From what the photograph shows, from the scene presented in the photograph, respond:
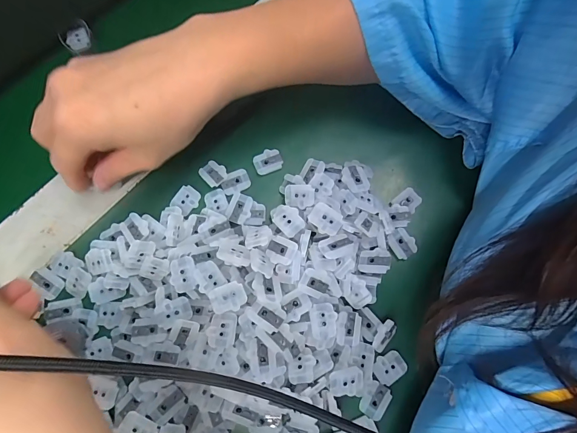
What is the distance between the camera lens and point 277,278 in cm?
21.6

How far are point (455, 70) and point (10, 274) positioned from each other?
0.331 meters

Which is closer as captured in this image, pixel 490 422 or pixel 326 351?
pixel 490 422

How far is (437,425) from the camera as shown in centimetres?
16.7

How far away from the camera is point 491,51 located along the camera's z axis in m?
0.208

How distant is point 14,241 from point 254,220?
17.2 cm

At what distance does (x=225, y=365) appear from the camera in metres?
0.206

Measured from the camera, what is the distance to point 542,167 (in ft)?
0.562

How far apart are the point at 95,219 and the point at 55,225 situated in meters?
0.028

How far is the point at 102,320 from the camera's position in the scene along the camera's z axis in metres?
0.223

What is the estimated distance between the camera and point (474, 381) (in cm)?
16.1

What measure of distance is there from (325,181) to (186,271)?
11.2 centimetres

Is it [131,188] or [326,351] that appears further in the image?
[131,188]

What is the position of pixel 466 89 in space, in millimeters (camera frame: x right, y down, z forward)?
(120, -86, 235)

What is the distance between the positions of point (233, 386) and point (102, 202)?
6.55 inches

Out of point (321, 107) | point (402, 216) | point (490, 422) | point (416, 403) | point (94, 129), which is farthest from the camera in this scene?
point (321, 107)

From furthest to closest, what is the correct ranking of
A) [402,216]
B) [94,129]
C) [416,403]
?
[402,216] > [416,403] > [94,129]

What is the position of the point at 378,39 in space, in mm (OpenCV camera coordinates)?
(57, -112, 219)

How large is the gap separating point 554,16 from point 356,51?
0.341 feet

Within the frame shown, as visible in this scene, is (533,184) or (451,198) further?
(451,198)

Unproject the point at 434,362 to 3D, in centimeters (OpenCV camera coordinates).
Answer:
(8.9, 8.9, 20.8)

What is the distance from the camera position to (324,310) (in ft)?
0.706

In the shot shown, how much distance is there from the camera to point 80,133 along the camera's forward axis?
17.5 centimetres
